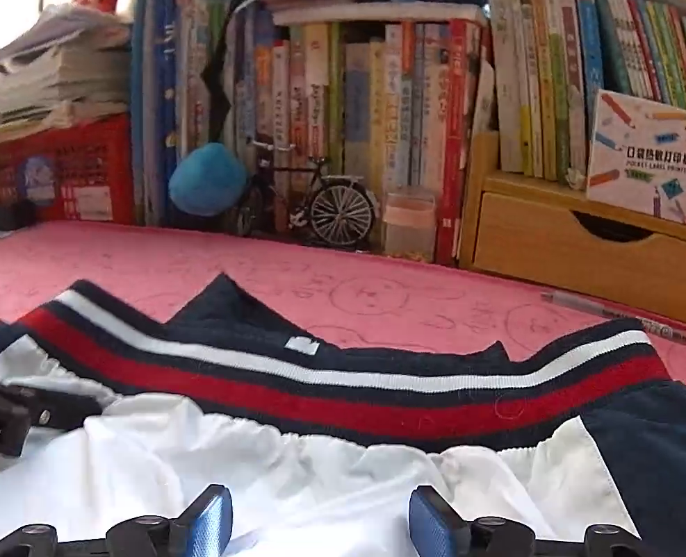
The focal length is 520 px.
Input: What's the distance to the spot at (375, 424) from the camera position? Answer in inches. A rough figure will do. Tell me briefly.
Output: From the viewpoint of this photo, the spot at (375, 424) is 8 inches away.
Input: Depth reading at the spot at (96, 553)? Answer in inches. A rough figure will do. Tell me briefly.
Output: Relative to the camera, the spot at (96, 553) sits at a depth of 3 inches.
Input: Find the depth of the spot at (516, 211). Answer in inches. A rough figure will do. Tell me briefly.
Output: The spot at (516, 211) is at a depth of 17 inches.
Input: Let me know the depth of the spot at (518, 317). Answer in inches. A rough figure will do. Tell me briefly.
Output: From the viewpoint of this photo, the spot at (518, 317) is 15 inches away.
